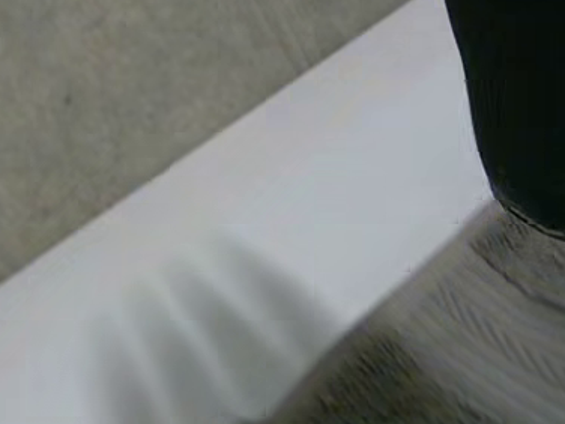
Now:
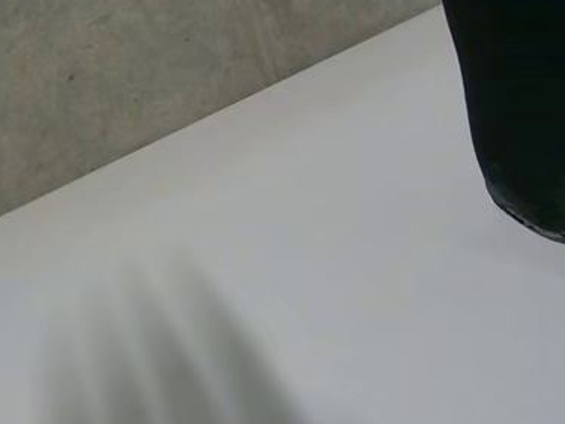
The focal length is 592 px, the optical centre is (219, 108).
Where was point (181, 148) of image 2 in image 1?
[214, 163]
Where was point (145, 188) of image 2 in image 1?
[183, 222]
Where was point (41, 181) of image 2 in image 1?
[50, 228]
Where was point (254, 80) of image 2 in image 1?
[283, 70]
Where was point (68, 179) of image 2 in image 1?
[82, 221]
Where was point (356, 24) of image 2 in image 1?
out of view
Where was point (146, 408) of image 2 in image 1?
out of view
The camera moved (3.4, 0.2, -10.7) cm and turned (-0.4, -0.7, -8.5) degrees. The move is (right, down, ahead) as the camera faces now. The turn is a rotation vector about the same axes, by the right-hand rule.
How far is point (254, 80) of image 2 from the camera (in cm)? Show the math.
Match in image 1: (283, 70)
Lens distortion: small
Corrected for the turn = (283, 70) rotated by (0.4, 0.7, 8.5) degrees = (296, 76)
Shift in x = 296 - 254 = 42 px
Pixels from centre = 296 - 219 = 77 px
Depth = (focal length · move right - pixels from centre · move ahead) / shift = (592 · 3.4 - 77 · (-10.7)) / 42 = (2012.8 - (-823.9)) / 42 = 2836.7 / 42 = 67.5 cm
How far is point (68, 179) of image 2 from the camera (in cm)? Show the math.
Match in image 1: (82, 221)
Lens distortion: small
Corrected for the turn = (82, 221) rotated by (0.4, 0.7, 8.5) degrees = (75, 196)
Shift in y = 196 - 179 = 17 px
Pixels from centre = 196 - 108 = 88 px
Depth = (focal length · move down - pixels from centre · move ahead) / shift = (592 · 0.2 - 88 · (-10.7)) / 17 = (118.4 - (-941.6)) / 17 = 1060 / 17 = 62.4 cm
